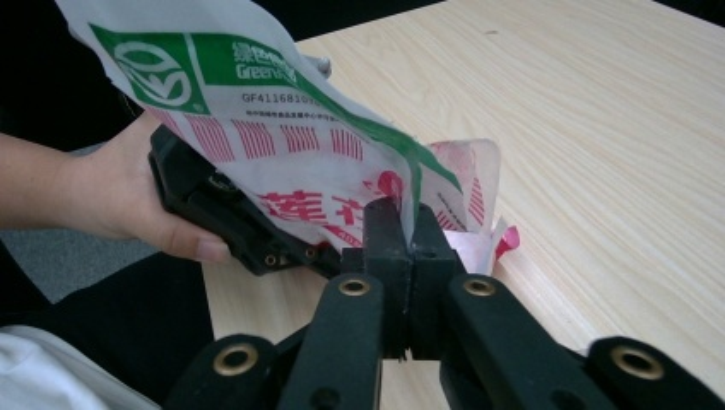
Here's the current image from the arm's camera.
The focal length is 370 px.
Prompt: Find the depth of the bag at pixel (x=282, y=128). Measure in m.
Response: 0.111 m

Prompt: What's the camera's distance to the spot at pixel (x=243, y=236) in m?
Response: 0.186 m

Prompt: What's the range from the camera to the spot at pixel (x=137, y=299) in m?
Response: 0.341 m

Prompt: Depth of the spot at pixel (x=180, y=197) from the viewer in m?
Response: 0.175 m

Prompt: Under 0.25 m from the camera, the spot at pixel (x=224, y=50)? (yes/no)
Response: yes

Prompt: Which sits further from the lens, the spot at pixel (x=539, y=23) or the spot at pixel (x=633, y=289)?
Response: the spot at pixel (x=539, y=23)

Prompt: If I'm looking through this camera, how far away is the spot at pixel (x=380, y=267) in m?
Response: 0.080 m

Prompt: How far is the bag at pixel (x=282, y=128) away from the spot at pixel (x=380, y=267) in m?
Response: 0.055 m

